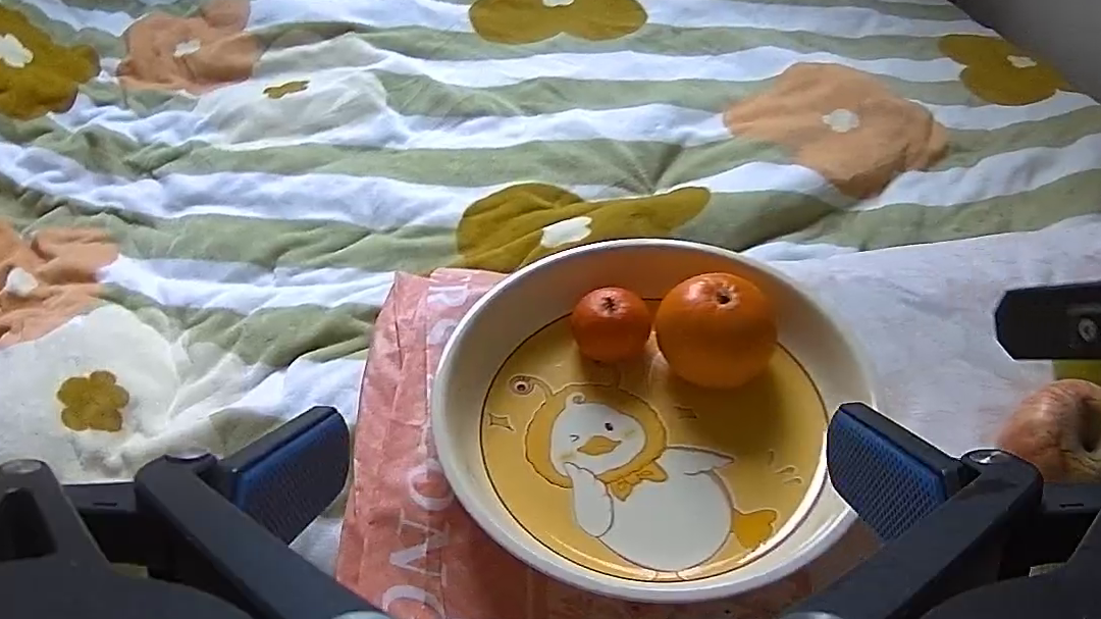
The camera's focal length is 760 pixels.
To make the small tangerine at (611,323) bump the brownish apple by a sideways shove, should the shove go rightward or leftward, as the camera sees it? rightward
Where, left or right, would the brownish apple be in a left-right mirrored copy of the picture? left
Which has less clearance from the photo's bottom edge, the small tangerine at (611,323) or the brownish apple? the brownish apple
